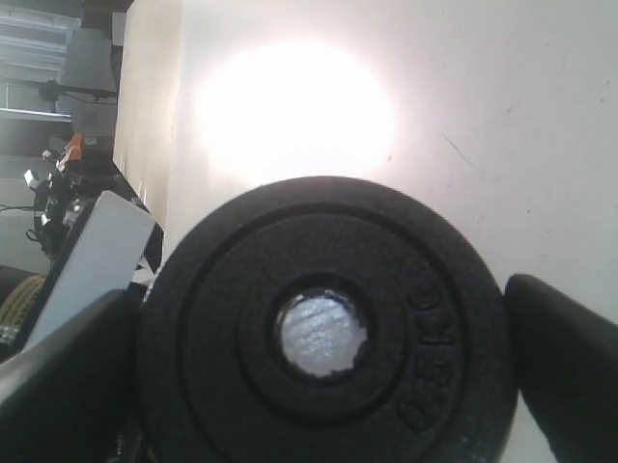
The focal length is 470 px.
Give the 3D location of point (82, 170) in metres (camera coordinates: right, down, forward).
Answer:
(-0.774, -0.146, 1.649)

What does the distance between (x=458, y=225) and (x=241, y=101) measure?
0.439m

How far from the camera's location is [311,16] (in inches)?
18.92

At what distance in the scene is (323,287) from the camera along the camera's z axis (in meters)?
0.102

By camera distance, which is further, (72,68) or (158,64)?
(72,68)

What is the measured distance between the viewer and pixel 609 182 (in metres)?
0.211

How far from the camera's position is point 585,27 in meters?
0.229

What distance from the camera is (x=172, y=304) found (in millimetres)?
98

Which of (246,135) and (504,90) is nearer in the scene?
(504,90)

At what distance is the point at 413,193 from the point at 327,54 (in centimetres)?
18.8

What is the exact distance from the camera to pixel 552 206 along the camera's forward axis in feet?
0.770

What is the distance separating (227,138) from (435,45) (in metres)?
0.435

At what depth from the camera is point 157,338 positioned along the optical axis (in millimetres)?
96

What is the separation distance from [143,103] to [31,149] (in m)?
3.158

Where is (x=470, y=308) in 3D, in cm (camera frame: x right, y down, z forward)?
(3.4, 2.0, 9.9)

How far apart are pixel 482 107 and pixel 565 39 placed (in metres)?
0.055

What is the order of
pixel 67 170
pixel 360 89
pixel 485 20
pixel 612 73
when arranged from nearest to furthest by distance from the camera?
pixel 612 73
pixel 485 20
pixel 360 89
pixel 67 170

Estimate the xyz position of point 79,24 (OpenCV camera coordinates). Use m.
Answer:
(-2.114, -1.745, 4.457)

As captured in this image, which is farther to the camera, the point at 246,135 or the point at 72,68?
the point at 72,68

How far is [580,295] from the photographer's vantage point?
219mm

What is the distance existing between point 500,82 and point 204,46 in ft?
2.268

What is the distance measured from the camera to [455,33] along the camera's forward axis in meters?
0.304

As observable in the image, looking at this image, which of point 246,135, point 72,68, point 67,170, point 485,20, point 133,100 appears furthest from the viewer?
point 72,68
